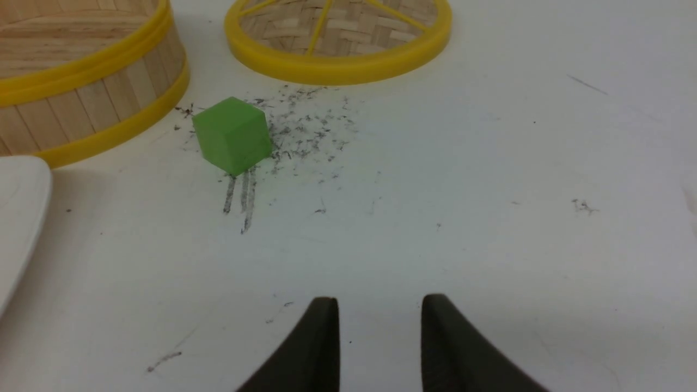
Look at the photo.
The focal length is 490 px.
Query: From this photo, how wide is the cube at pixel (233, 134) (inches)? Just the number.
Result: 2.0
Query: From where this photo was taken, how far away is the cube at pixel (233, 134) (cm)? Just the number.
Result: 31.7
